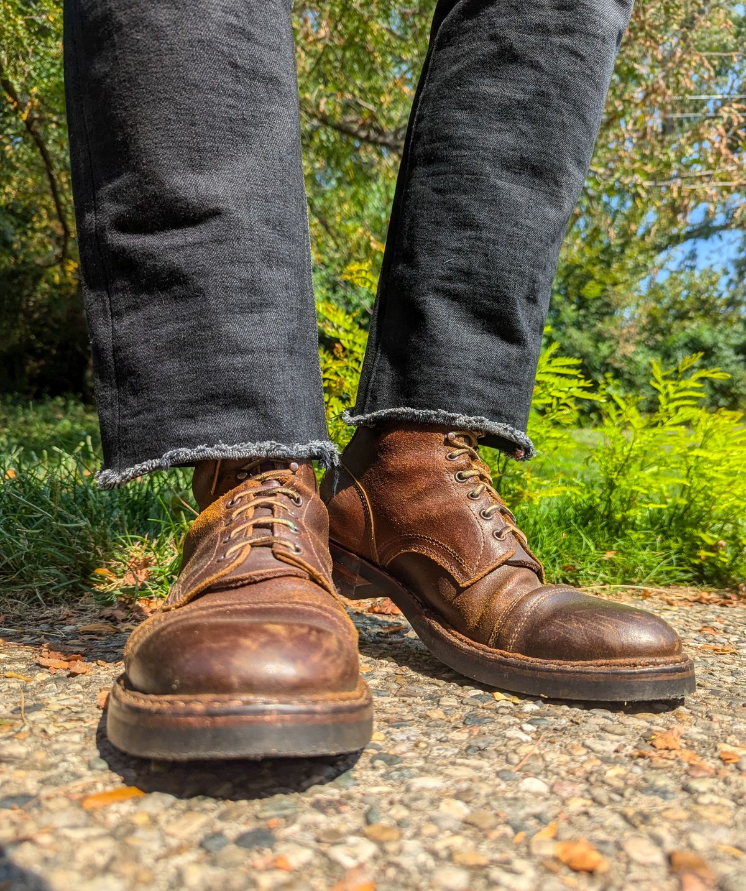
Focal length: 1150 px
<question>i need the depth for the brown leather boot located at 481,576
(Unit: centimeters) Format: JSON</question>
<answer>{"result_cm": 69.5}</answer>
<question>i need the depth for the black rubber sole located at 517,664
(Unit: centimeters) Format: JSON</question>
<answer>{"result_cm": 67.4}</answer>
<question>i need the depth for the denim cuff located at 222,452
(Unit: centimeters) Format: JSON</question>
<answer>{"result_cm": 63.3}</answer>
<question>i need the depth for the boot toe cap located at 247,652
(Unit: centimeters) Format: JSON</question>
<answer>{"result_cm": 55.7}</answer>
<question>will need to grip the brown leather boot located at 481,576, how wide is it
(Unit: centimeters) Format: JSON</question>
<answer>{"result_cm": 9.0}</answer>
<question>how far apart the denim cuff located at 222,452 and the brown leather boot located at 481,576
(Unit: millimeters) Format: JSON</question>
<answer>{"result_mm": 177}</answer>
